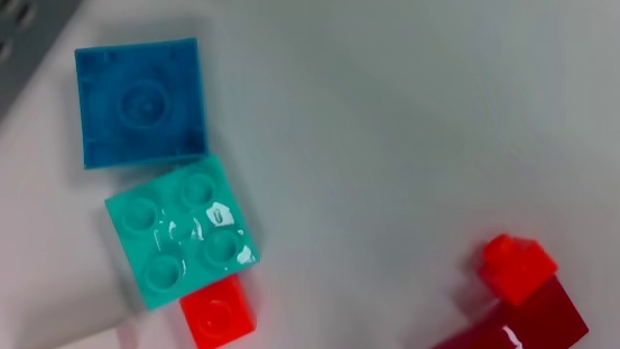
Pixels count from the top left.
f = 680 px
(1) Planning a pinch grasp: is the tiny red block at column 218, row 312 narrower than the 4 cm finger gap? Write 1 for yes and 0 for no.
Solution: 1
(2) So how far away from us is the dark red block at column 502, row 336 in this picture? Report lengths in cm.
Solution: It's roughly 18.1 cm from the lens.
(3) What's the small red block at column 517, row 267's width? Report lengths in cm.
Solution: The small red block at column 517, row 267: about 1.8 cm.
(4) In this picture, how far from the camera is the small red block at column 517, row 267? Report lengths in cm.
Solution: Close to 18.4 cm.
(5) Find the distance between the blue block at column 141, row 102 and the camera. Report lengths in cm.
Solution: That's 18.2 cm.
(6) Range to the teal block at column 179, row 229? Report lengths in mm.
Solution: Close to 178 mm.
